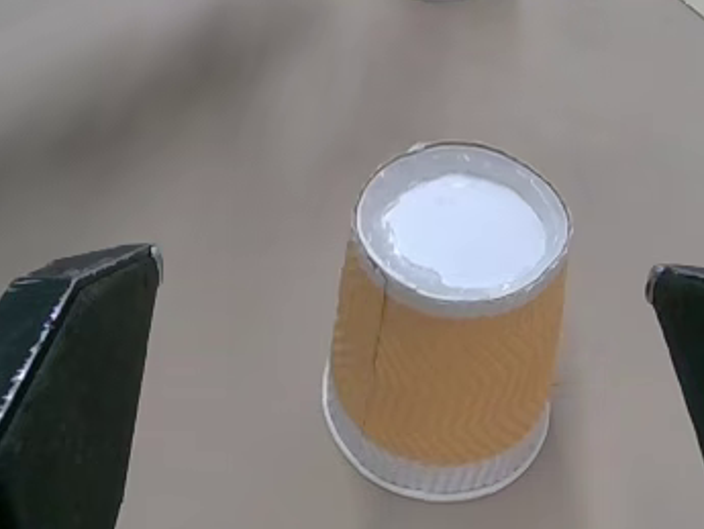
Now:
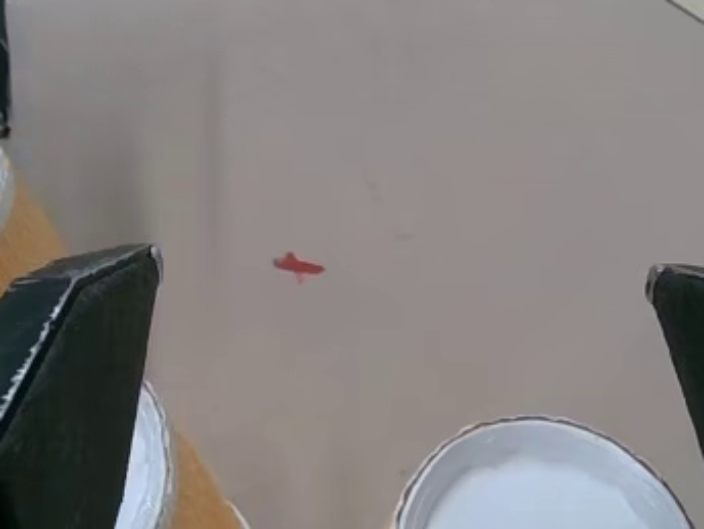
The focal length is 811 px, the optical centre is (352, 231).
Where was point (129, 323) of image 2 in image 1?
on the gripper
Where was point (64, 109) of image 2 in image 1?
[227, 193]
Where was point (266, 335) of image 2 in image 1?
[397, 472]
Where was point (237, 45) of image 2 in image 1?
[404, 148]
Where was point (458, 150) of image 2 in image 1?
[622, 295]
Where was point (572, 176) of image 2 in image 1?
out of view
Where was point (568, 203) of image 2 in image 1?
out of view
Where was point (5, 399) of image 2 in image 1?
on the gripper
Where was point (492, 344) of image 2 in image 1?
[637, 526]
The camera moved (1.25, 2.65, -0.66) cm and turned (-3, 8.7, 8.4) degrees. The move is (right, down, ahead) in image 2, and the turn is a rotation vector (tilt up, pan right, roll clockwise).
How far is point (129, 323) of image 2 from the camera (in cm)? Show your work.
Same point in image 1: it moves with the camera, so can't triangulate
Depth by eye ≈ 9.1 cm
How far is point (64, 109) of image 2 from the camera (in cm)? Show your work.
Same point in image 1: (227, 193)
Lens distortion: small
With the camera's turn undone = (227, 193) rotated by (3, -8.7, -8.4) degrees = (89, 177)
Parallax in y = 177 − 109 = 68 px
Pixels from centre = 177 − 231 = -54 px
Depth = (focal length × move down − pixels from centre × move ahead) / parallax = (811 × 2.65 − (-54) × (-0.66)) / 68 = (2149.15 − 35.64) / 68 = 2113.51 / 68 = 31.1 cm
